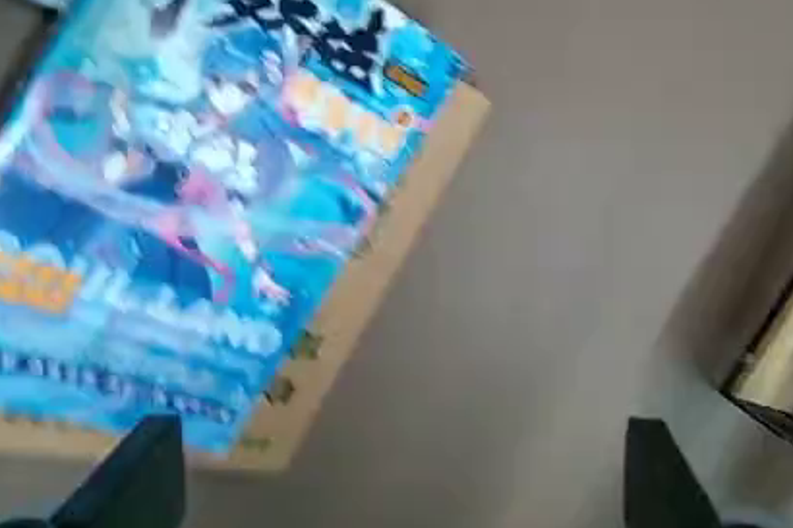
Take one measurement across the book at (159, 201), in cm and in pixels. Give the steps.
Actual size ~ 15.1 cm
Endpoints: (10, 112), (322, 299)
Apparent size = sqrt((322 - 10)**2 + (299 - 112)**2) = 364 px
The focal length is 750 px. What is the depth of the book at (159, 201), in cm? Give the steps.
Depth = focal length * actual size / apparent size = 750 * 15.1 / 364 = 31.1 cm
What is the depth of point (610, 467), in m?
0.65
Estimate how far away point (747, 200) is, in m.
0.60
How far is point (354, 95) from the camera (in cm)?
31.2
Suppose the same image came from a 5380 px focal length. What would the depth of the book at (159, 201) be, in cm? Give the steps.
Depth = focal length * actual size / apparent size = 5380 * 15.1 / 364 = 223.2 cm
